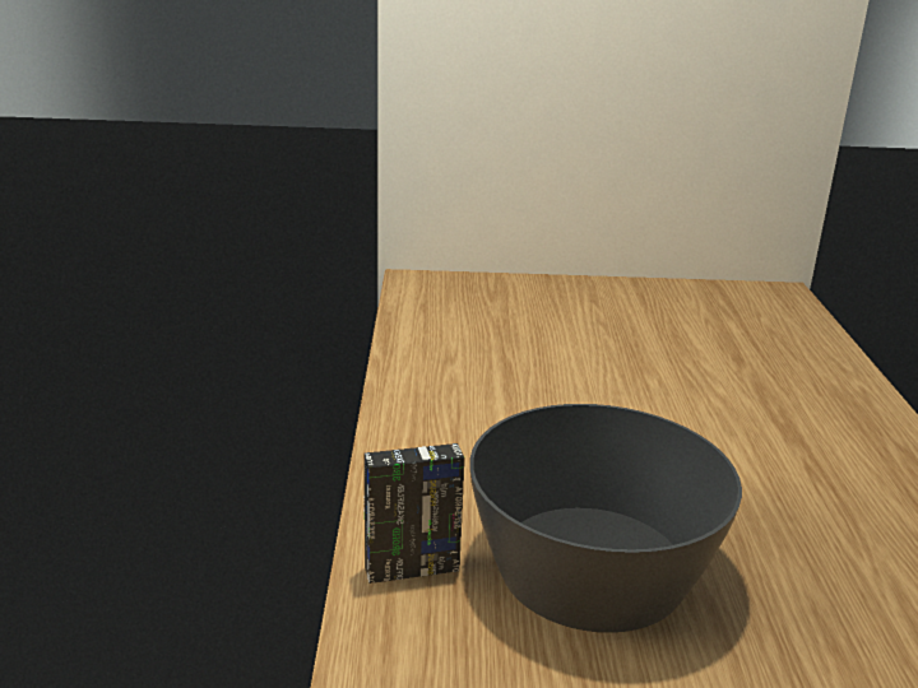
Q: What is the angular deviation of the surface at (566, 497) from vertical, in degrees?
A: 21
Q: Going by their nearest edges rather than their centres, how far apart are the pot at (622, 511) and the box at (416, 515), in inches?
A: 0.2
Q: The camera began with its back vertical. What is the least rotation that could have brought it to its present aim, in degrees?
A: 25
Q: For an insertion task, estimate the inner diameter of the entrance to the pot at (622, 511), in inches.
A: 8.2
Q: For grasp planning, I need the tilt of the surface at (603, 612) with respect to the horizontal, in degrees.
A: 70
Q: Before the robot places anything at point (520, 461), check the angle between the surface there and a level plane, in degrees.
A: 73
